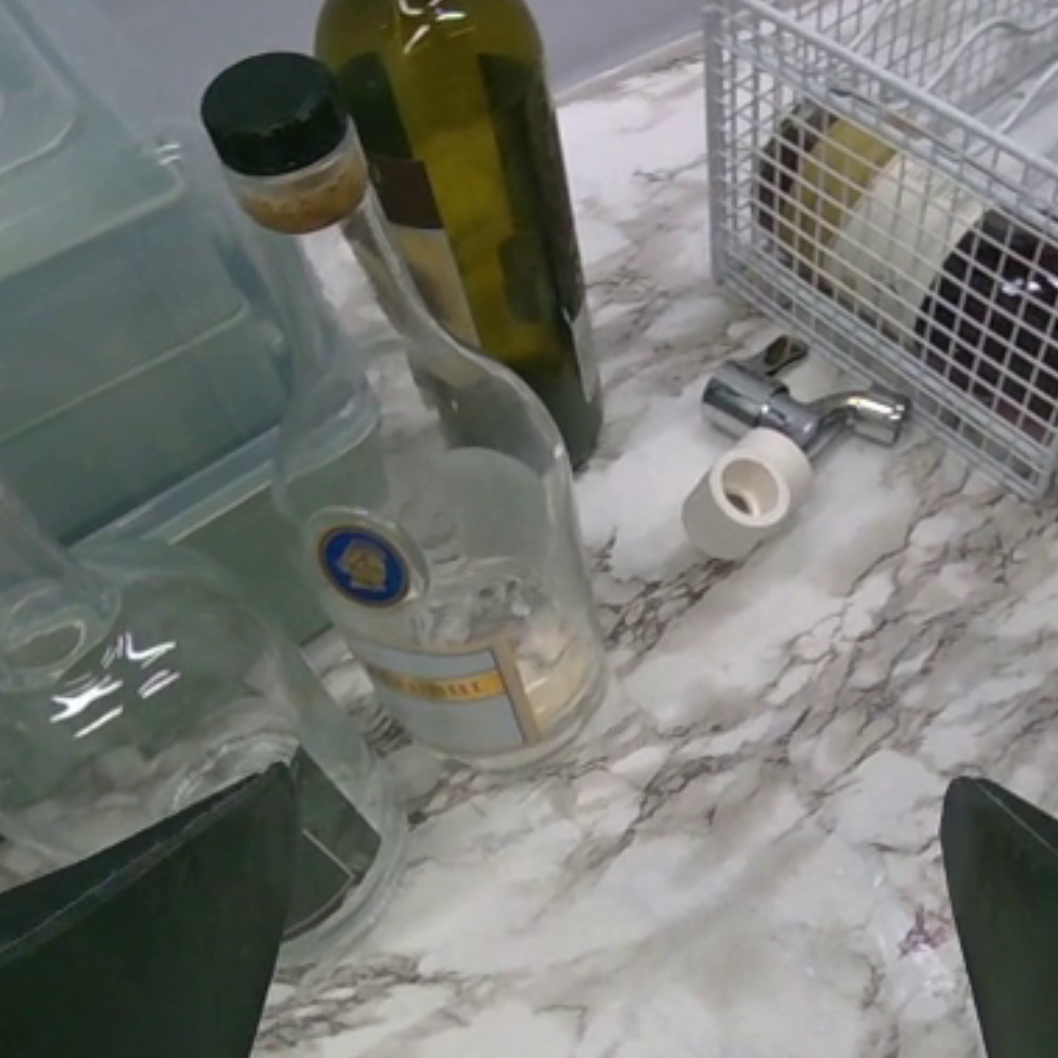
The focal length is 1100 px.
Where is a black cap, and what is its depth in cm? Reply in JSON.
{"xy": [272, 113], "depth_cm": 22.0}
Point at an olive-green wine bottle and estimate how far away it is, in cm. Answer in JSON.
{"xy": [439, 62], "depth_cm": 33.2}
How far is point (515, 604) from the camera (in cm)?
33.6
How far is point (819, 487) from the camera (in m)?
0.482
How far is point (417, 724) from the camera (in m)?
0.388
